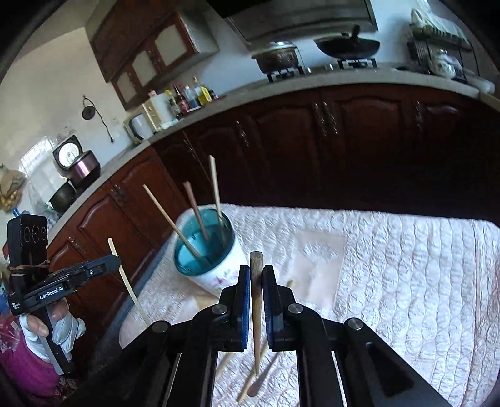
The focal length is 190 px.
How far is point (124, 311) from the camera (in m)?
1.074
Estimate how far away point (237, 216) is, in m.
0.456
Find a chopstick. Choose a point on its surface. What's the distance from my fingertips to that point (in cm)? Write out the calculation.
Where the fingertips would meet: pixel (253, 276), depth ≈ 12.9 cm
Chopstick: pixel (190, 193), depth ≈ 33.2 cm
Forward = object depth - fingertip depth = 33.2 - 12.9 = 20.3 cm
Right of the fingertips ≈ -11.1 cm
Down from the fingertips ≈ -9.0 cm
Total distance = sqrt(forward^2 + right^2 + down^2) = sqrt(20.3^2 + (-11.1)^2 + (-9.0)^2) = 24.8 cm
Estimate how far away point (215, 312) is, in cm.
7.7
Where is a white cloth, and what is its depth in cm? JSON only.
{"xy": [356, 260], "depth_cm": 29.8}
